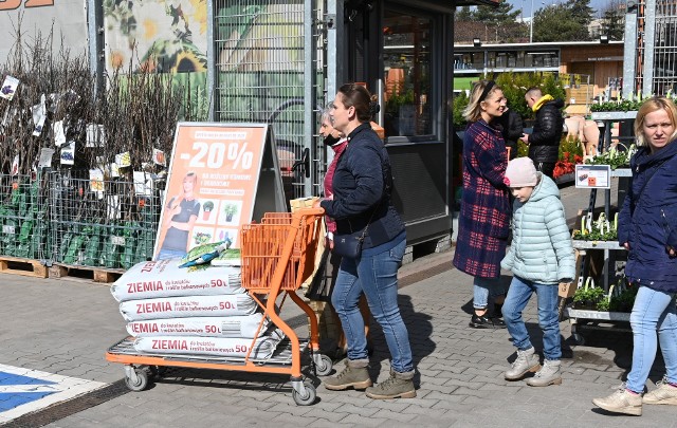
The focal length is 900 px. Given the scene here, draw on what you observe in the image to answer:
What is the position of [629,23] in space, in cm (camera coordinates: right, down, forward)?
(219, -143, 678)

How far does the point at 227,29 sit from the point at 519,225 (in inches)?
178

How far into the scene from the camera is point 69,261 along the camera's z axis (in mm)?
9125

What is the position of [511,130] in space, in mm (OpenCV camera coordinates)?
(1695, -819, 8828)

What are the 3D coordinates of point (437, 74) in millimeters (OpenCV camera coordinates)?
(1162, -1640, 10578)

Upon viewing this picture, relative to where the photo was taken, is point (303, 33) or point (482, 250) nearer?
point (482, 250)

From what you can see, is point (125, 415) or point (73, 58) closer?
point (125, 415)

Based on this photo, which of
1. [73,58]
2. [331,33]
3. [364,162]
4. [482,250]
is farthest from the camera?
[73,58]

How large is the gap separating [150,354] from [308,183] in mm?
3320

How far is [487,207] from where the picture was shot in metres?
7.07

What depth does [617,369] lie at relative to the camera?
6141 mm

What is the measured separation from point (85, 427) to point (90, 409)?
1.00 feet

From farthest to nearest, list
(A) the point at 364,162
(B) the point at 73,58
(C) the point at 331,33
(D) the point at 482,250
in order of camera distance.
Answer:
(B) the point at 73,58 > (C) the point at 331,33 > (D) the point at 482,250 > (A) the point at 364,162

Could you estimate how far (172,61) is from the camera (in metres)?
9.48

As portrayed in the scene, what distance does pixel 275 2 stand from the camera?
885 centimetres

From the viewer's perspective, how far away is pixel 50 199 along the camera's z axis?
9062 millimetres

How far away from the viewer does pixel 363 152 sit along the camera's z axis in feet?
17.4

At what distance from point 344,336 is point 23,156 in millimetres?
4691

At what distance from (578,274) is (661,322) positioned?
1444 millimetres

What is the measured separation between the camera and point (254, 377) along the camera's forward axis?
603 centimetres

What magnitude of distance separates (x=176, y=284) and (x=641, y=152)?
116 inches

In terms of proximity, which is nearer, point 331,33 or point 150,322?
point 150,322

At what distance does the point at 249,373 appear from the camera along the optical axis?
611 centimetres
